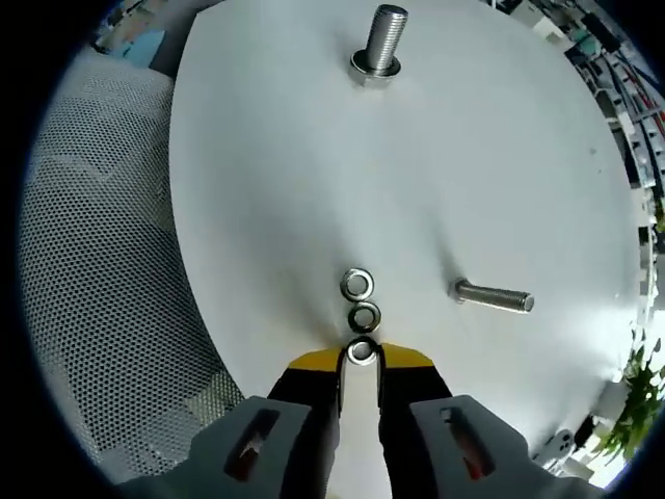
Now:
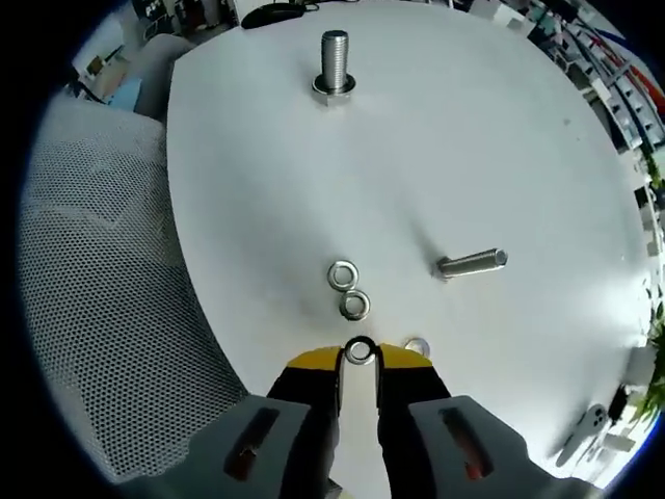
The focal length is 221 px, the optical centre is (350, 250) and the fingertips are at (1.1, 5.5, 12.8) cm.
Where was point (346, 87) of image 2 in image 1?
[389, 71]
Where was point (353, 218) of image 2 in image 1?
[377, 222]
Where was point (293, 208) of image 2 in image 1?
[310, 200]
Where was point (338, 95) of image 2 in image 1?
[378, 77]
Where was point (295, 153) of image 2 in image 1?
[321, 135]
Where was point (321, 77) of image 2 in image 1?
[363, 53]
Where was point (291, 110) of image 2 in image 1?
[322, 87]
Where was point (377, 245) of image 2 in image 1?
[398, 256]
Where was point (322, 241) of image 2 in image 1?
[339, 244]
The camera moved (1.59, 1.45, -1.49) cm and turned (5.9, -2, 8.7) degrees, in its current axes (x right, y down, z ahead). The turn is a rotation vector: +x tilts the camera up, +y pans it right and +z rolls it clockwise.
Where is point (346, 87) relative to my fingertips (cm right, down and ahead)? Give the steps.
Match in image 1: (389, 71)
Lens distortion: too large to triangulate
Estimated depth ~ 14.1 cm
Right of the camera ~ -0.3 cm
Down from the camera ~ -13.0 cm
Offset = (right, down, depth) - fingertips = (-0.3, -13.0, 14.1) - (1.1, 5.5, 12.8) = (-1.4, -18.5, 1.3) cm
Between the fingers? no
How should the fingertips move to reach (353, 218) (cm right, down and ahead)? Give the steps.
Match in image 1: (377, 222)
Lens distortion: small
Corrected for the turn = (377, 222) rotated by (-5.9, 2, -8.7) degrees = (382, 240)
Shift in x = 382 - 353 = 29 px
Pixels from centre = 382 - 350 = 32 px
Depth = (focal length * move right - pixels from centre * move ahead) / shift = (221 * 1.59 - 32 * (-1.49)) / 29 = (351.39 - (-47.68)) / 29 = 399.07 / 29 = 13.8 cm
Right of the camera = (x - centre x) * depth / focal length = (353 - 350) * 13.8 / 221 = 0.2 cm
Down from the camera = (y - centre y) * depth / focal length = (218 - 250) * 13.8 / 221 = -2.0 cm
Offset = (right, down, depth) - fingertips = (0.2, -2.0, 13.8) - (1.1, 5.5, 12.8) = (-0.9, -7.5, 1.0) cm
Between the fingers? no
